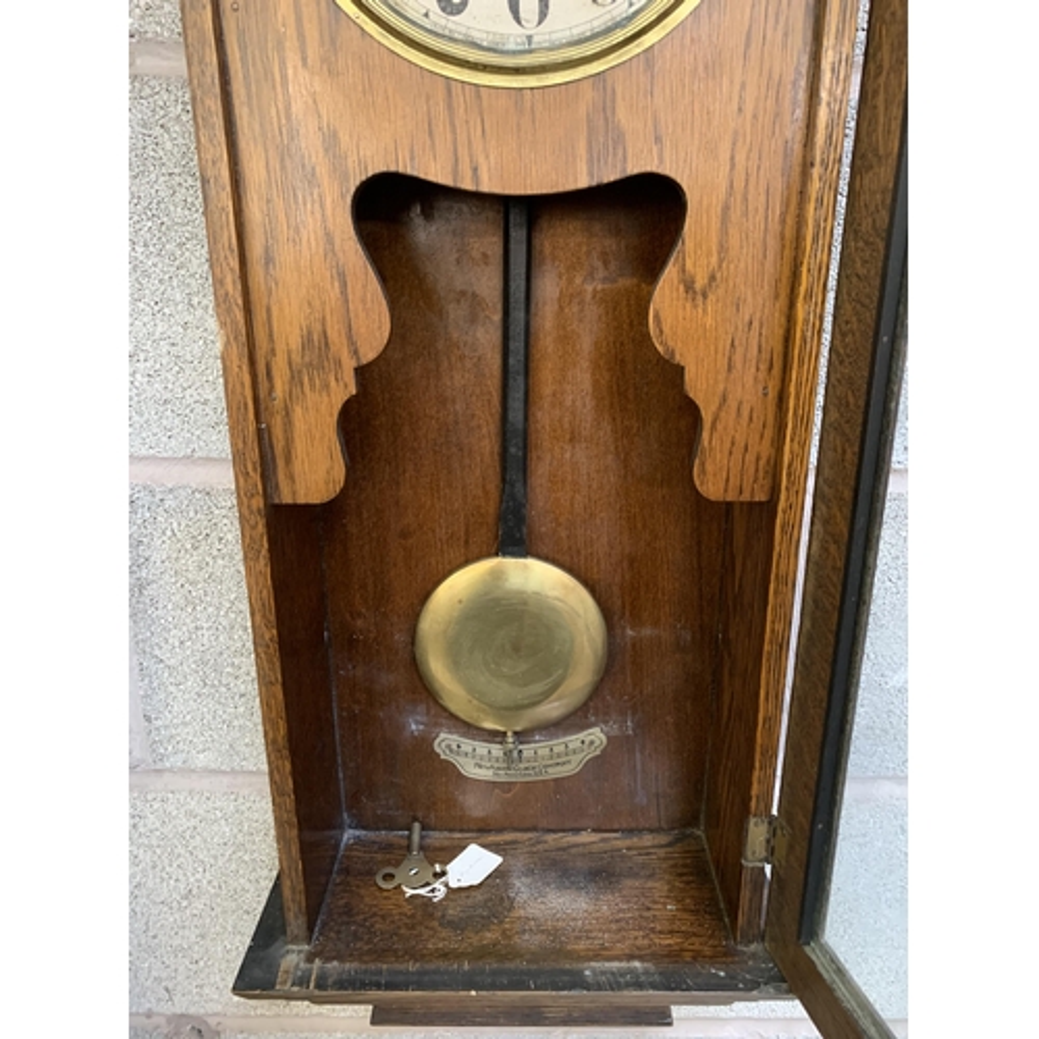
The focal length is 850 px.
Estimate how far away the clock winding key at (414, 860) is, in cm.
72.1
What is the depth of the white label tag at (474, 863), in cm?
72.9
